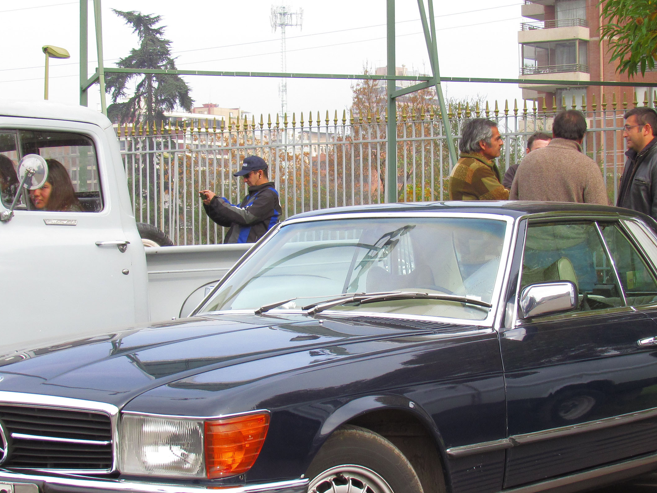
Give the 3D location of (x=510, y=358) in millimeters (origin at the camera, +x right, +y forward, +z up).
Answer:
(735, 4160, -450)

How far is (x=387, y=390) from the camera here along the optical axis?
3.67 metres

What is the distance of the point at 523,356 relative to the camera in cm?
421

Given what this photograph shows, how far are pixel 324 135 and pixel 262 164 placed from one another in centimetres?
496

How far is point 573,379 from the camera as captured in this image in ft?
14.4

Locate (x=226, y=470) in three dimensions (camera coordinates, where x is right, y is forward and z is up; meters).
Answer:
(-0.32, 3.24, -0.71)

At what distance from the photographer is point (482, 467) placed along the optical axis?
157 inches

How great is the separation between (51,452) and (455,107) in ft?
53.6

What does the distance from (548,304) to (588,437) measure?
2.11 ft

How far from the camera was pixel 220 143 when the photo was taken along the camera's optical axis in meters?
15.2

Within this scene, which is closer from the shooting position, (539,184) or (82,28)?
(539,184)

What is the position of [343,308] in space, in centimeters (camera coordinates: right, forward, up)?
(7, 449, -27)

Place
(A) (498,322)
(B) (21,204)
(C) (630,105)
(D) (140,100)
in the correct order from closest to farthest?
(A) (498,322)
(B) (21,204)
(C) (630,105)
(D) (140,100)

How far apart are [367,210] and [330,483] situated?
1.75m

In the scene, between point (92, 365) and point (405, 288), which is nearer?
point (92, 365)

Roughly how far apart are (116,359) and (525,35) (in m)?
69.6

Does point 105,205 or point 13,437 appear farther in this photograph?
point 105,205

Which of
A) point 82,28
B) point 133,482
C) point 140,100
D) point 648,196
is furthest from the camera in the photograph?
point 140,100

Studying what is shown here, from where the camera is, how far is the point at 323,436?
344 cm

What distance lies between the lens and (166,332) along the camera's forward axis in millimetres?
4313

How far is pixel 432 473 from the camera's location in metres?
3.96

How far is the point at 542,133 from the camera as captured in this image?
10.8 m

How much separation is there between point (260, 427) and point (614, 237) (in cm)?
256
